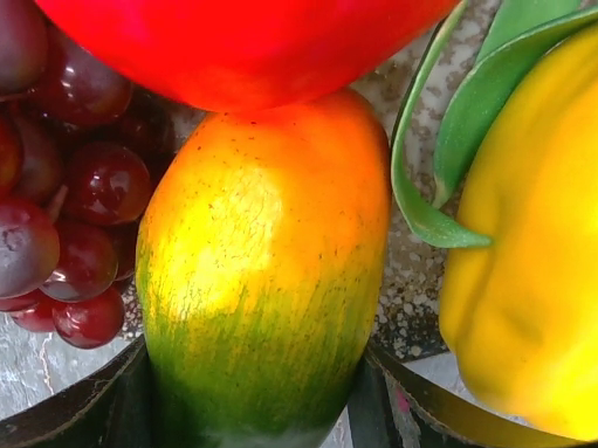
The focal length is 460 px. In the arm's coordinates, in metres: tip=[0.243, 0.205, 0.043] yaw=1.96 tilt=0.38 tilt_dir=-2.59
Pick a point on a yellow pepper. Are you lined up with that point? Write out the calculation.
Yellow pepper: at (543, 257)
Going straight down, the gripper lands at: (254, 345)
Error right in the image ≈ 0.060 m
Error up in the image ≈ 0.051 m
Image right, in the arm's axes = (cos(yaw), sin(yaw)) = (cos(1.96), sin(1.96)) = (-0.379, 0.925)
Image up, in the arm's axes = (-sin(yaw), cos(yaw)) = (-0.925, -0.379)
Move = error right * image right + error up * image up = 0.060 * (-0.379, 0.925) + 0.051 * (-0.925, -0.379) = (-0.070, 0.036) m
Target = tip + move = (0.243, 0.205) + (-0.070, 0.036) = (0.173, 0.241) m
Length of the move = sqrt((-0.070)^2 + 0.036^2) = 0.079 m
Lined up (within 0.02 m)? 0.079 >= 0.02, so no
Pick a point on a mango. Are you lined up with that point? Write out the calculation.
Mango: at (262, 291)
Going straight down, the gripper lands at: (254, 345)
Error right in the image ≈ 0.005 m
Error up in the image ≈ 0.040 m
Image right, in the arm's axes = (cos(yaw), sin(yaw)) = (cos(1.96), sin(1.96)) = (-0.379, 0.925)
Image up, in the arm's axes = (-sin(yaw), cos(yaw)) = (-0.925, -0.379)
Move = error right * image right + error up * image up = 0.005 * (-0.379, 0.925) + 0.040 * (-0.925, -0.379) = (-0.039, -0.011) m
Target = tip + move = (0.243, 0.205) + (-0.039, -0.011) = (0.204, 0.194) m
Length of the move = sqrt((-0.039)^2 + (-0.011)^2) = 0.041 m
Lined up (within 0.02 m)? 0.041 >= 0.02, so no
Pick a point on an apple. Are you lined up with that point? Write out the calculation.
Apple: at (239, 35)
Going straight down, the gripper lands at: (254, 345)
Error right in the image ≈ 0.002 m
Error up in the image ≈ 0.089 m
Image right, in the arm's axes = (cos(yaw), sin(yaw)) = (cos(1.96), sin(1.96)) = (-0.379, 0.925)
Image up, in the arm's axes = (-sin(yaw), cos(yaw)) = (-0.925, -0.379)
Move = error right * image right + error up * image up = 0.002 * (-0.379, 0.925) + 0.089 * (-0.925, -0.379) = (-0.083, -0.032) m
Target = tip + move = (0.243, 0.205) + (-0.083, -0.032) = (0.160, 0.173) m
Length of the move = sqrt((-0.083)^2 + (-0.032)^2) = 0.089 m
Lined up (within 0.02 m)? 0.089 >= 0.02, so no
